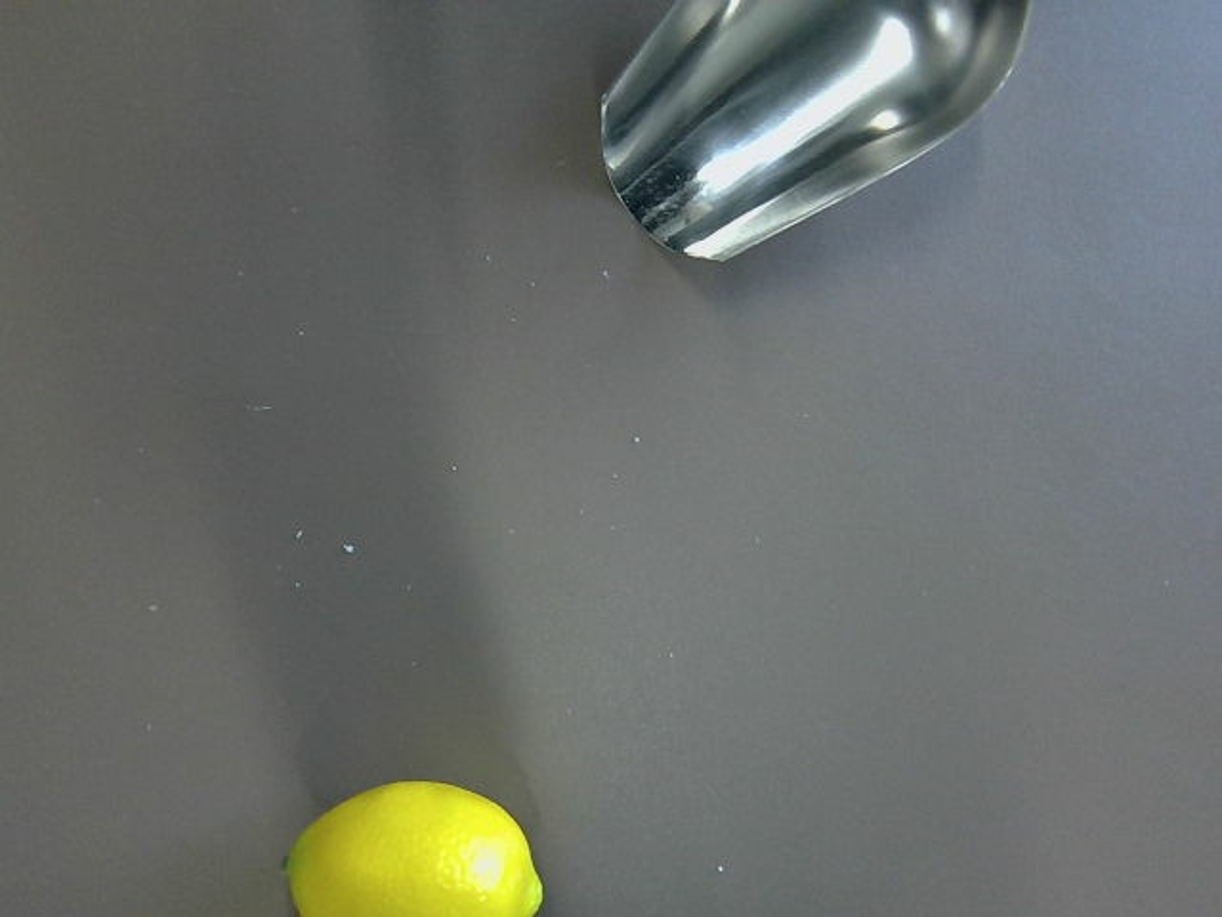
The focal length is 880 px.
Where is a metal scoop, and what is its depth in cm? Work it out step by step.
Position in the image: (757, 109)
Opposite edges: (602, 129), (953, 129)
Size in the image = 953 - 602 = 351 px
Physical size ≈ 11.6 cm
Depth = focal length × physical size / size in the image = 880 × 11.6 / 351 = 29.1 cm
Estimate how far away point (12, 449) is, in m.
0.330
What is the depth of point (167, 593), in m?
0.339
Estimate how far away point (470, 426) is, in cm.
33.2
